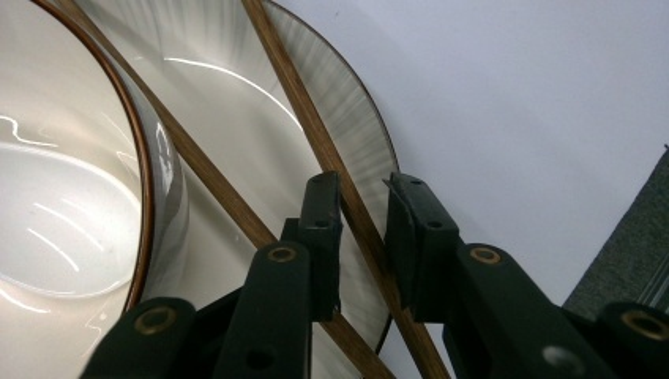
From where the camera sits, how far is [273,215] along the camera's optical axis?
0.422ft

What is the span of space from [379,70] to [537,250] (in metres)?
0.108

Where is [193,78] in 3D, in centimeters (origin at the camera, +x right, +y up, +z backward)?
(-5.6, 4.5, -13.7)

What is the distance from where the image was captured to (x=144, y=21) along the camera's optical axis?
0.431 ft

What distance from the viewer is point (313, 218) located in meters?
0.080

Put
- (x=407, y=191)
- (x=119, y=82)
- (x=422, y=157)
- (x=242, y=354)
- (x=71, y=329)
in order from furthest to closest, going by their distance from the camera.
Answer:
(x=422, y=157) → (x=71, y=329) → (x=407, y=191) → (x=119, y=82) → (x=242, y=354)

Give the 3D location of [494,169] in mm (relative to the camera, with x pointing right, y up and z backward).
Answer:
(74, 9, -156)

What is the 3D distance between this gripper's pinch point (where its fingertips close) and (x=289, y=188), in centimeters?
3.6

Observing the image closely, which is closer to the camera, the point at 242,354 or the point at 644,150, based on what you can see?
the point at 242,354

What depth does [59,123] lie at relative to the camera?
0.115 metres

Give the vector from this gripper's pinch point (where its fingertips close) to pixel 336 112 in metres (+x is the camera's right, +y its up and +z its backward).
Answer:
(-0.008, 0.037, -0.016)

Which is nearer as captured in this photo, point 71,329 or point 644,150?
point 71,329

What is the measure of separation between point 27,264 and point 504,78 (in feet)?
0.651

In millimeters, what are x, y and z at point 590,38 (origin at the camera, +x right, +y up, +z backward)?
(127, 75, -168)

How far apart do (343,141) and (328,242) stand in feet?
0.190

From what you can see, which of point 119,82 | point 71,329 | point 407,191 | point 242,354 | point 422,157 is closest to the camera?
point 242,354

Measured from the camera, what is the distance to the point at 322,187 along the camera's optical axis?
95 mm

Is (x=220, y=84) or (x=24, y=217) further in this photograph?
(x=220, y=84)

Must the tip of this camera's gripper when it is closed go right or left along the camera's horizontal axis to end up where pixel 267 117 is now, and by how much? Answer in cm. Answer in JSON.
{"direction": "left", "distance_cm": 3.5}

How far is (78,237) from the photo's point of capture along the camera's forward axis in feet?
0.352

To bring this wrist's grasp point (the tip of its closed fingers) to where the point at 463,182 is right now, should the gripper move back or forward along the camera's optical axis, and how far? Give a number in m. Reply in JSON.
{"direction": "forward", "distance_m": 0.041}

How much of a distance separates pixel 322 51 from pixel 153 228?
8.7 centimetres

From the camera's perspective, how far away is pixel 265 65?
5.24 inches

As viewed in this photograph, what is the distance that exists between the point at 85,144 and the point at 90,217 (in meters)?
0.028

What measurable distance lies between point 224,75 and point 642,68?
0.199 m

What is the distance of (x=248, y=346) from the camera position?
5.1cm

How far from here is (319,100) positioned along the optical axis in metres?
0.131
